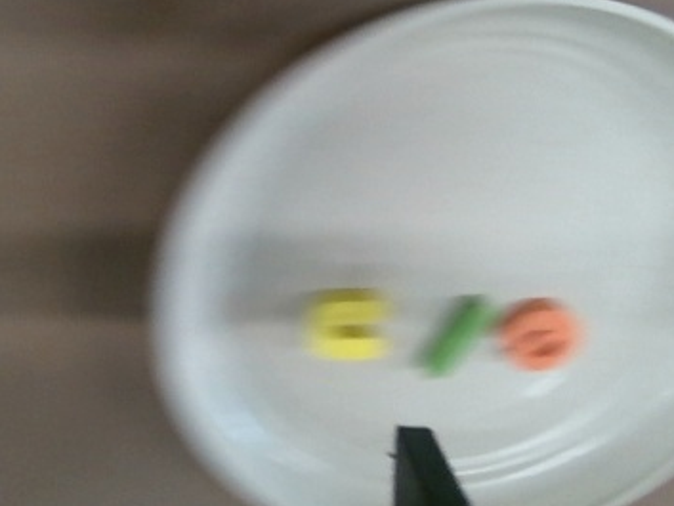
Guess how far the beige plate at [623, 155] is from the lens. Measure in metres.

0.243

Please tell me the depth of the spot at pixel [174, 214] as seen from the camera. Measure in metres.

0.234

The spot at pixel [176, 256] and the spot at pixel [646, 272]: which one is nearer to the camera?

spot at pixel [176, 256]

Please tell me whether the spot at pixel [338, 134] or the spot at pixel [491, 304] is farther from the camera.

spot at pixel [491, 304]

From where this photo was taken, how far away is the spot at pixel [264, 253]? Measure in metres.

0.237

